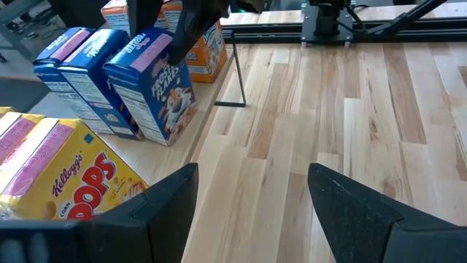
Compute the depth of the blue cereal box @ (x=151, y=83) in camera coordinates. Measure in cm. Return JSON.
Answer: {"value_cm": 24.0}
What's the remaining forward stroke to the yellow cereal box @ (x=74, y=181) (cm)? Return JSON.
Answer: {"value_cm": 5.6}
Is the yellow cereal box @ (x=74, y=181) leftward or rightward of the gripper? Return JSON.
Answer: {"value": "left"}
